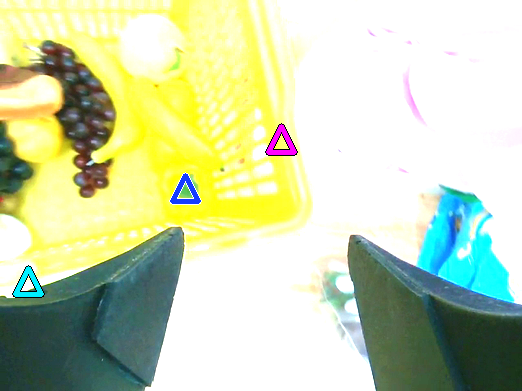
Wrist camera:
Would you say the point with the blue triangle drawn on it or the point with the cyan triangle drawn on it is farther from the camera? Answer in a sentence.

That would be the point with the blue triangle drawn on it.

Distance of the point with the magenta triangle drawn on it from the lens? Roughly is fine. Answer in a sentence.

Its depth is about 24 cm.

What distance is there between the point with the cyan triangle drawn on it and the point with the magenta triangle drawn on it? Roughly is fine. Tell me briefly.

Estimated: 18 cm.

